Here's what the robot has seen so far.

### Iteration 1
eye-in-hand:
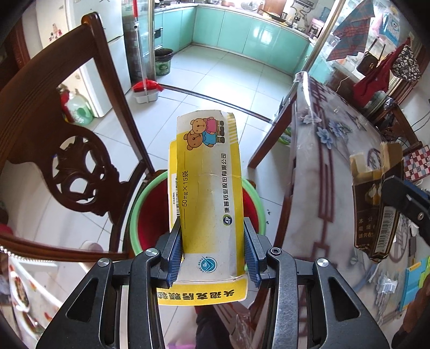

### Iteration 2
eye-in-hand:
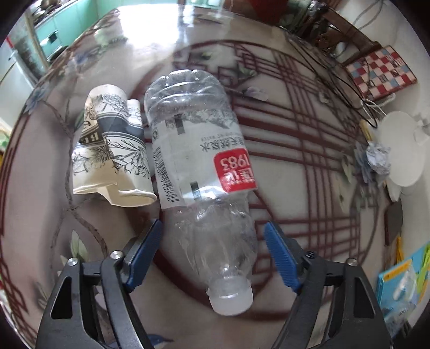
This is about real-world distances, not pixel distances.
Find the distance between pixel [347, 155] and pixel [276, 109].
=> Roughly 14.2 cm in a straight line.
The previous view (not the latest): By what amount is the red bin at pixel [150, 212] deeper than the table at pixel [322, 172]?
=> 5.0 cm more distance.
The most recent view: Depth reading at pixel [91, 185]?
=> About 9.2 cm.
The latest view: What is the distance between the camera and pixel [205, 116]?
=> Around 8.8 cm.
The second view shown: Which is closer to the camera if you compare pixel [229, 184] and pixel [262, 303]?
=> Pixel [229, 184] sits closer.
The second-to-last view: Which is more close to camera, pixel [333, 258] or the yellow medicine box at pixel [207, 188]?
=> Going with the yellow medicine box at pixel [207, 188].
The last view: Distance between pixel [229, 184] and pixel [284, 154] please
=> I'd say 10.6 cm.
